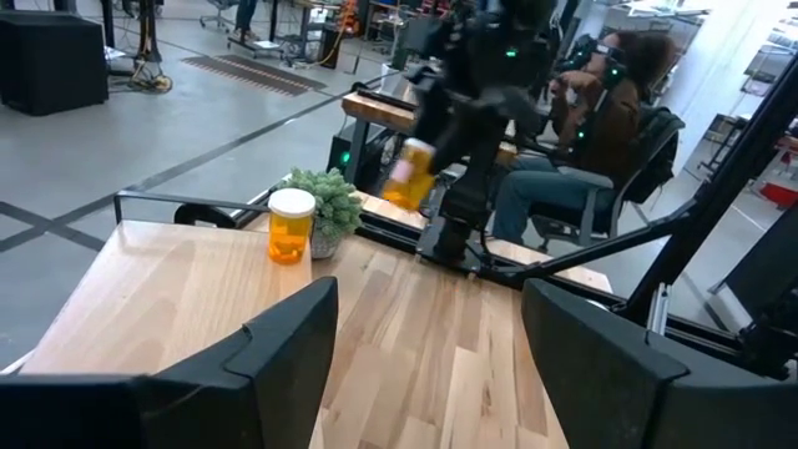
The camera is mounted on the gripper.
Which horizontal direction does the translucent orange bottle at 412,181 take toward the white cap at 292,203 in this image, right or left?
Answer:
left
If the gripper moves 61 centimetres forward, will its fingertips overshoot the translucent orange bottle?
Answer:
yes
